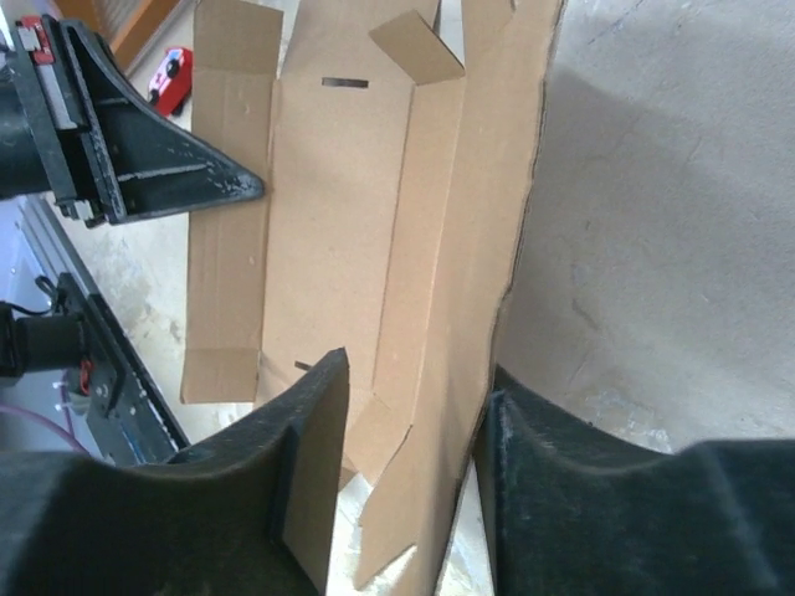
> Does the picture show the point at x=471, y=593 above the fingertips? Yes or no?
No
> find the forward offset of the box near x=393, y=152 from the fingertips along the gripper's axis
About 15.6 centimetres
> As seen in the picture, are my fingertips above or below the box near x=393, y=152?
Below
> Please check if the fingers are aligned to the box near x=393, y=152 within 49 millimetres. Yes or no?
Yes
